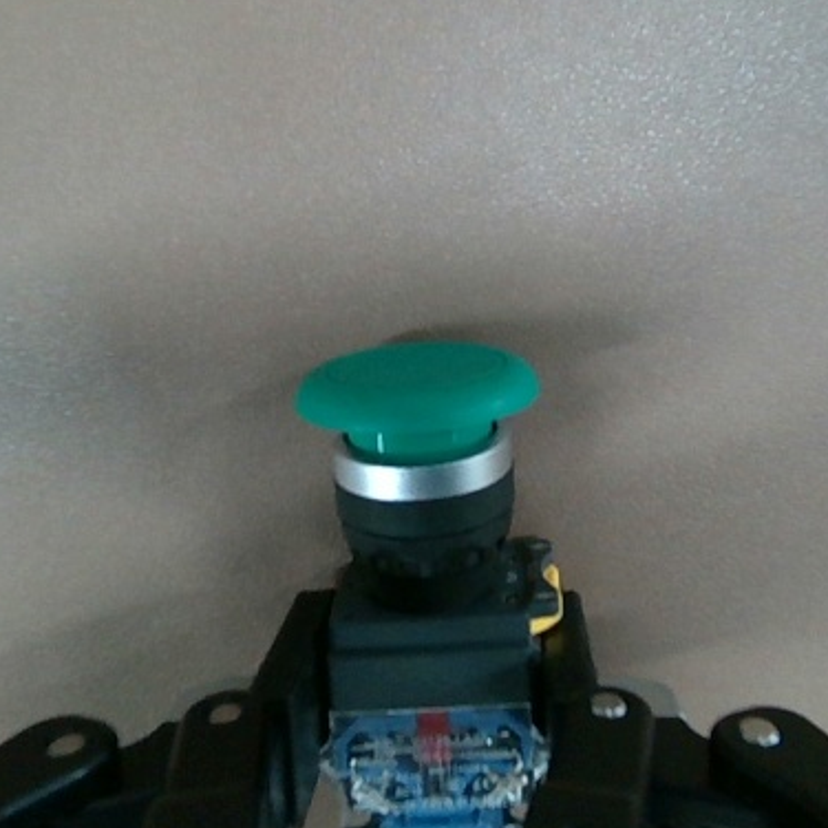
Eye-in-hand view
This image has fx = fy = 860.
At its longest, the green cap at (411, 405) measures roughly 0.037 m.
